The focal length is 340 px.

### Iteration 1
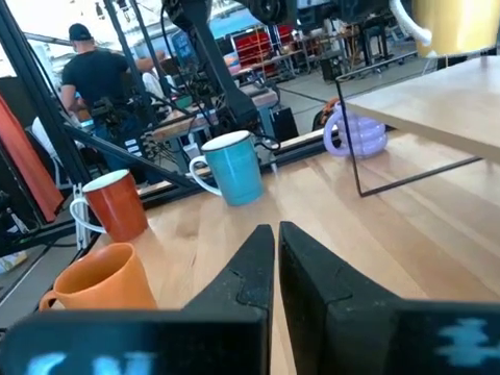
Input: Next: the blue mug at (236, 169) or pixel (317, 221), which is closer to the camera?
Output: pixel (317, 221)

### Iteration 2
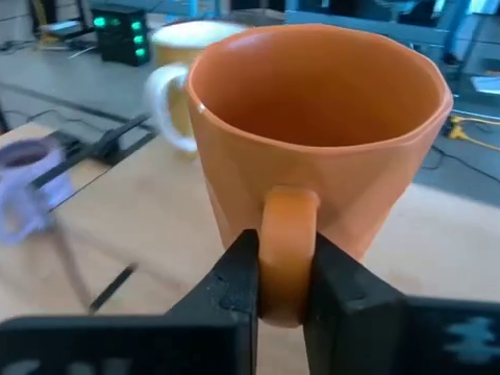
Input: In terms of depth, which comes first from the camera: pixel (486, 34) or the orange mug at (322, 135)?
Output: the orange mug at (322, 135)
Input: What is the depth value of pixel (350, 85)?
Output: 14.5 centimeters
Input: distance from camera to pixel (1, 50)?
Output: 328.5 centimeters

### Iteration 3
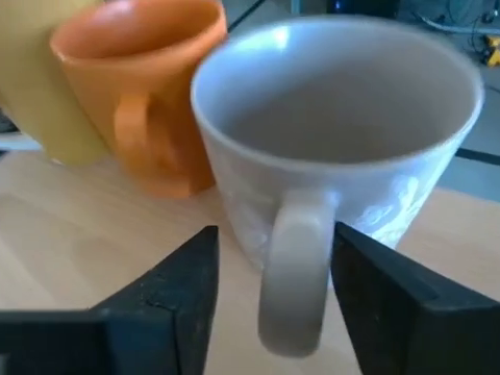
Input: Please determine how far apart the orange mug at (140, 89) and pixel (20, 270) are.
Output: 12.9 centimeters
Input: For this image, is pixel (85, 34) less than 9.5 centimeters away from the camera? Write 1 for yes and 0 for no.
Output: 0
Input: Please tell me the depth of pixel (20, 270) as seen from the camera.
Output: 18.4 centimeters
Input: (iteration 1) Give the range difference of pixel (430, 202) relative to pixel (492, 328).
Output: 42.6 centimeters
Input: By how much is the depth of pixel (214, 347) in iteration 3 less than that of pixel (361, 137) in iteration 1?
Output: 49.5 centimeters

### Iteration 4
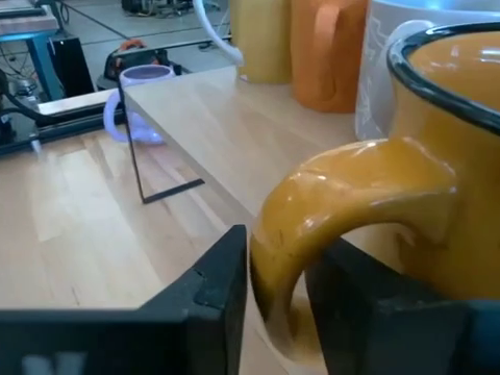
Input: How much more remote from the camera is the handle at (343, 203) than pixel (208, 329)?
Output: 2.8 centimeters
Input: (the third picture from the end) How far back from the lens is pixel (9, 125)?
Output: 217.8 centimeters
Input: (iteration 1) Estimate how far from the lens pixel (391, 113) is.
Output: 35.3 centimeters
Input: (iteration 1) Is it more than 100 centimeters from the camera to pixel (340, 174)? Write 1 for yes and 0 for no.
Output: 0
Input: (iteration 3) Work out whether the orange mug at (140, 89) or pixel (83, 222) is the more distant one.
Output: pixel (83, 222)
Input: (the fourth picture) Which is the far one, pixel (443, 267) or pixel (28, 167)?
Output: pixel (28, 167)
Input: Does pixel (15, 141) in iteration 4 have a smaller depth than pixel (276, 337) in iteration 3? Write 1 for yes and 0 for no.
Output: 0
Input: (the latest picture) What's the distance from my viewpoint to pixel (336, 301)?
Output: 7.6 centimeters
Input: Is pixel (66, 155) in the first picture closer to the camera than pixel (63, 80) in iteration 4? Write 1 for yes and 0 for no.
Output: 1
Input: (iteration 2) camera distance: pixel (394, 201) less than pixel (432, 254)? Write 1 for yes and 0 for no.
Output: 1
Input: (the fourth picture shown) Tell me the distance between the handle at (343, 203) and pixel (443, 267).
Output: 3.3 centimeters
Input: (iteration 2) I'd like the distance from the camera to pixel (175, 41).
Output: 28.0 centimeters
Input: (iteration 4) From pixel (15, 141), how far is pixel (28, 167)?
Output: 6.4 centimeters
